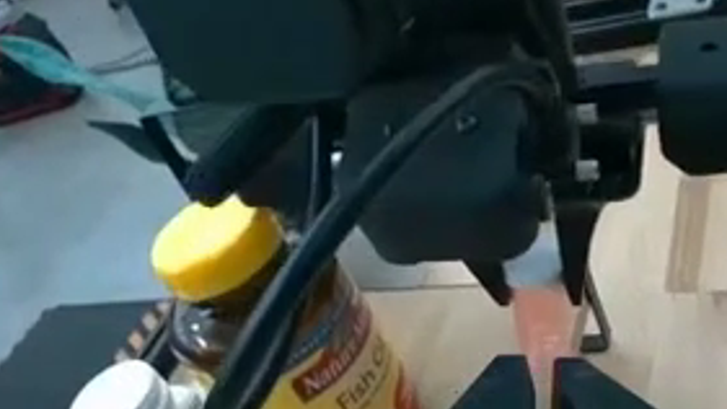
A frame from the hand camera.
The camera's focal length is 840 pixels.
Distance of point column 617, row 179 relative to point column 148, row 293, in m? 2.278 metres
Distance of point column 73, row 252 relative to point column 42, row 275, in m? 0.117 metres
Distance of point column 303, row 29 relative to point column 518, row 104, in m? 0.066 metres
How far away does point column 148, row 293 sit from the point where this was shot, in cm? 242.5 centimetres
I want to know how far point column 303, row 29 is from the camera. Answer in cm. 17.1 centimetres
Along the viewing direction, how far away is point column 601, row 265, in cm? 47.8 centimetres
